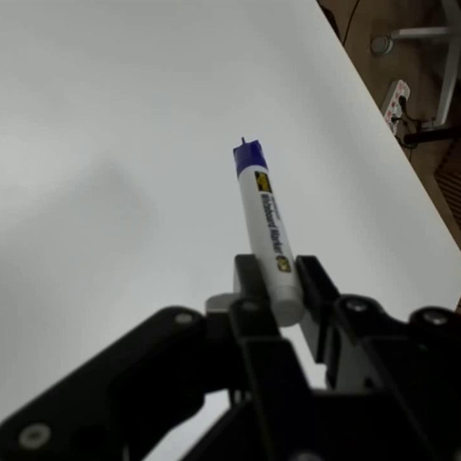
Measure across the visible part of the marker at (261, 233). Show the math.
Real size ≈ 1.4 cm
Opposite edges: (248, 238), (284, 227)
Apparent size = √((284 − 248)² + (238 − 227)²) = 38 px
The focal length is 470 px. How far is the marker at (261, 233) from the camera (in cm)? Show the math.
Depth = focal length × real size / apparent size = 470 × 1.4 / 38 = 17.3 cm
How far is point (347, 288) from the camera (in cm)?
47.9
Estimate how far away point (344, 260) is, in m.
0.475
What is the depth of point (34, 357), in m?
0.294
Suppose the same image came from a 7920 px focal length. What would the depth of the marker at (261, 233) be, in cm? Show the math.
Depth = focal length × real size / apparent size = 7920 × 1.4 / 38 = 291.8 cm
